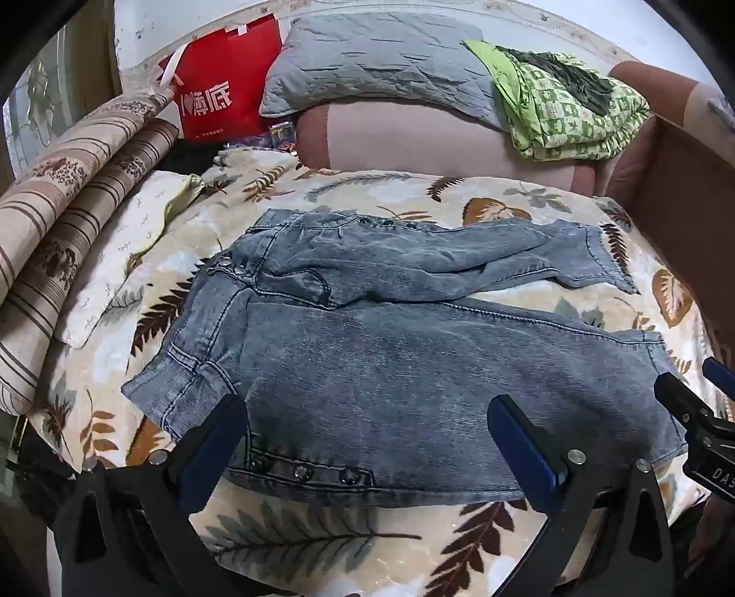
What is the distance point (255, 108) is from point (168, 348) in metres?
0.63

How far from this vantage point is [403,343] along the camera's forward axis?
23.4 centimetres

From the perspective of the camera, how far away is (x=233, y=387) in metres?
0.20

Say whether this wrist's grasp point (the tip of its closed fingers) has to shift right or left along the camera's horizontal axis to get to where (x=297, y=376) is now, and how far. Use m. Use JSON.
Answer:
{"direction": "left", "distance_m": 0.052}

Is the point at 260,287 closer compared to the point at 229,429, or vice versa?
the point at 229,429

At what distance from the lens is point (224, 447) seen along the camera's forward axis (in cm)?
8.4

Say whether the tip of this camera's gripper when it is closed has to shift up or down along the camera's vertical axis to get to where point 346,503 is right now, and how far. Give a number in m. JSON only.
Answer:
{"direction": "down", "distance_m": 0.087}

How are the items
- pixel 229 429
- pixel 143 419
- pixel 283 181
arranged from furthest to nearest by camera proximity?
1. pixel 283 181
2. pixel 143 419
3. pixel 229 429

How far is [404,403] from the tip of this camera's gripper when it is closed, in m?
0.09

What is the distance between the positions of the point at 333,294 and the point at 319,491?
7.09 inches

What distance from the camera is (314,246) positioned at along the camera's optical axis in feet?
1.01

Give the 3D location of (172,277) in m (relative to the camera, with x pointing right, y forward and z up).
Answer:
(-0.247, 0.298, 0.049)

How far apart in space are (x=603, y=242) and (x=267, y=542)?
25.67 inches

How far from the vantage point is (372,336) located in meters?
0.23

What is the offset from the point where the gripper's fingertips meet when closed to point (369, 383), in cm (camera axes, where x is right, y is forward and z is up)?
(0.3, 8.7, -1.8)

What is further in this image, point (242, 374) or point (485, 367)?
point (485, 367)

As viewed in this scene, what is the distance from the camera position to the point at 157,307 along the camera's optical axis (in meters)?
0.27

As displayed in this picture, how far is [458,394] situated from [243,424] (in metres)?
0.17

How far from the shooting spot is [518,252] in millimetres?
323

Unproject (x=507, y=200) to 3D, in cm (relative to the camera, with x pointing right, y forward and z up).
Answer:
(28.0, 47.6, 22.8)

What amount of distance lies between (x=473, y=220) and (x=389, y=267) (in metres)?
0.23

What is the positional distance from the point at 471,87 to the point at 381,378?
63.9 centimetres

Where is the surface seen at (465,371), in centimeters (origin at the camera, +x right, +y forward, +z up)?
(8.2, 22.2, -4.7)

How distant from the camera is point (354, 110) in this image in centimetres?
54.0

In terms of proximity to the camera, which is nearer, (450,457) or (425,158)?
(450,457)

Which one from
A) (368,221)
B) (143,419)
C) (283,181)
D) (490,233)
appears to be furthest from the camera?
(283,181)

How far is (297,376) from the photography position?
0.684 ft
